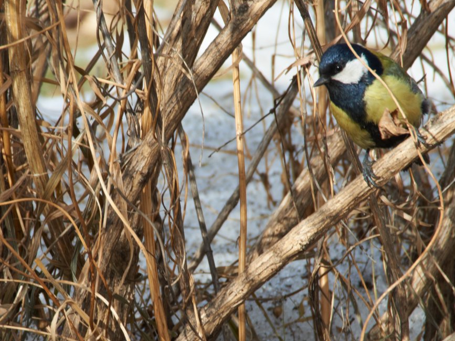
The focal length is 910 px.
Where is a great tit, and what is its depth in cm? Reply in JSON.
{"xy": [368, 96], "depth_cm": 46.9}
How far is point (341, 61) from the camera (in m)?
0.473
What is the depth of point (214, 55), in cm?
41.0
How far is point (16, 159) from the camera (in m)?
0.440
